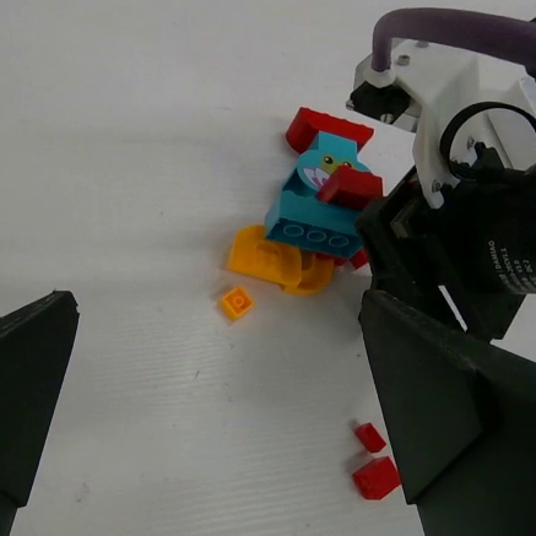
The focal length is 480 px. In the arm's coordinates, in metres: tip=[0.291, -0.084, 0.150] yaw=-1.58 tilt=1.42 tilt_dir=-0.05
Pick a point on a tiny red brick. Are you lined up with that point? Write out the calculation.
Tiny red brick: at (371, 438)
Going straight down, the gripper lands at: (155, 401)
Gap right in the image ~ 0.131 m
Gap up in the image ~ -0.016 m
Image right, in the arm's axes = (cos(yaw), sin(yaw)) = (cos(-1.58), sin(-1.58)) = (-0.009, -1.000)
Image up, in the arm's axes = (-sin(yaw), cos(yaw)) = (1.000, -0.009)
Move = gap right * image right + gap up * image up = 0.131 * (-0.009, -1.000) + (-0.016) * (1.000, -0.009) = (-0.017, -0.131) m
Goal = tip + move = (0.291, -0.084) + (-0.017, -0.131) = (0.274, -0.215) m
Length of the move = sqrt((-0.017)**2 + (-0.131)**2) = 0.132 m
Lined up (within 0.02 m)? 0.132 >= 0.02, so no
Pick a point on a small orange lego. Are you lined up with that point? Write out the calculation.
Small orange lego: at (234, 302)
Going straight down, the gripper lands at: (155, 401)
Gap right in the image ~ 0.043 m
Gap up in the image ~ 0.059 m
Image right, in the arm's axes = (cos(yaw), sin(yaw)) = (cos(-1.58), sin(-1.58)) = (-0.009, -1.000)
Image up, in the arm's axes = (-sin(yaw), cos(yaw)) = (1.000, -0.009)
Move = gap right * image right + gap up * image up = 0.043 * (-0.009, -1.000) + 0.059 * (1.000, -0.009) = (0.059, -0.044) m
Goal = tip + move = (0.291, -0.084) + (0.059, -0.044) = (0.350, -0.128) m
Length of the move = sqrt(0.059**2 + (-0.044)**2) = 0.074 m
Lined up (within 0.02 m)? 0.074 >= 0.02, so no
